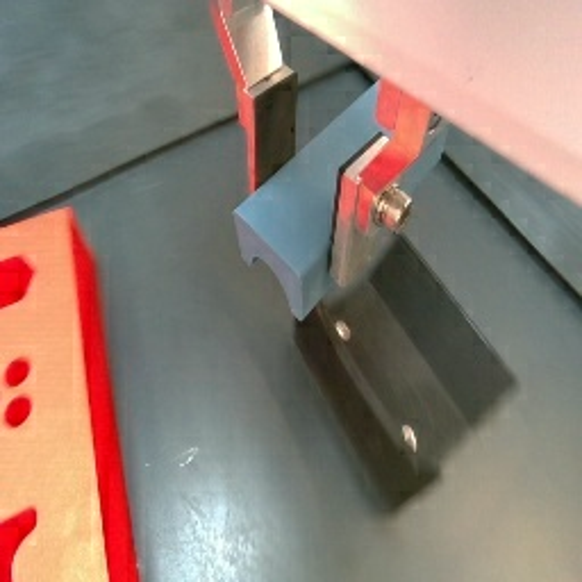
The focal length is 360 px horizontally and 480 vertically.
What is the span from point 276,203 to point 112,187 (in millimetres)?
275

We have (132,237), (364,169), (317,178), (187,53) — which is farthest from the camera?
(187,53)

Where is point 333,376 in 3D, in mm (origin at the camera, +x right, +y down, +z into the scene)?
(33, 42, 242)

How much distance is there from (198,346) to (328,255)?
0.581 feet

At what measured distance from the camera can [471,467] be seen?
250mm

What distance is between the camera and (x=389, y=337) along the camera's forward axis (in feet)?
0.93

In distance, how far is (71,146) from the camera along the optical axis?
0.33 metres

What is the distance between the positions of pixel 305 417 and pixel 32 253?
216 millimetres

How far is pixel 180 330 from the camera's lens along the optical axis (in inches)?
11.33

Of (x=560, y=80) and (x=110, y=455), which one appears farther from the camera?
(x=110, y=455)

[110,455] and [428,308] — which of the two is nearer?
[110,455]

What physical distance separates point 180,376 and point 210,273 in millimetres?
74

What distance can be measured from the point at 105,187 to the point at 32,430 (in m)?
0.21

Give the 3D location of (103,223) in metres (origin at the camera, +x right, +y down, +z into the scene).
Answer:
(-0.169, -0.049, 0.331)

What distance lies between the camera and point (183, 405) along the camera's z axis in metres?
0.26

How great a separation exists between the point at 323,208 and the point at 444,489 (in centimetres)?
18.9

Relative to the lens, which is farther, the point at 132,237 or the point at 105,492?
the point at 132,237

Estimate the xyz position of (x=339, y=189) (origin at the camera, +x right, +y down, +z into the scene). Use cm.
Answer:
(1.7, -2.4, 10.9)

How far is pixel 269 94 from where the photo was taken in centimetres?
12.8

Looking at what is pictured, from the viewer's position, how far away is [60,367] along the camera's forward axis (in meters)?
0.22

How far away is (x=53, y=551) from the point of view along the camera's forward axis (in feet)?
0.58

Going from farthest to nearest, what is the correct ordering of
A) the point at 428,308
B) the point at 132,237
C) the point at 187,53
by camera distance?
the point at 187,53 > the point at 132,237 > the point at 428,308

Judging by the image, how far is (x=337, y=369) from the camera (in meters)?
0.23
